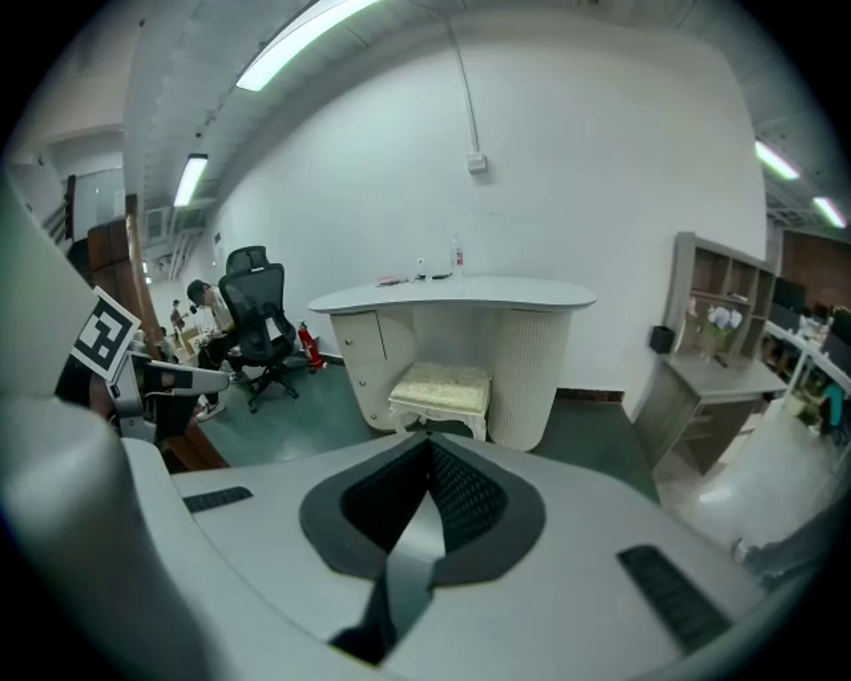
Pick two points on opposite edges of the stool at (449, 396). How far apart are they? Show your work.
Actual size ≈ 35.3 cm
Endpoints: (396, 383), (489, 406)
Apparent size = √((489 - 396)² + (406 - 383)²) = 96 px
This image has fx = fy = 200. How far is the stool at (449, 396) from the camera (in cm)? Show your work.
Depth = focal length × actual size / apparent size = 200 × 35.3 / 96 = 73.5 cm
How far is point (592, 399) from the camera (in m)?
1.034
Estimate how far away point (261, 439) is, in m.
0.993
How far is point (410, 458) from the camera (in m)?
0.090
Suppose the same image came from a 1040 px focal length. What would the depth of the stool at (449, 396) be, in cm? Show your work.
Depth = focal length × actual size / apparent size = 1040 × 35.3 / 96 = 382.4 cm
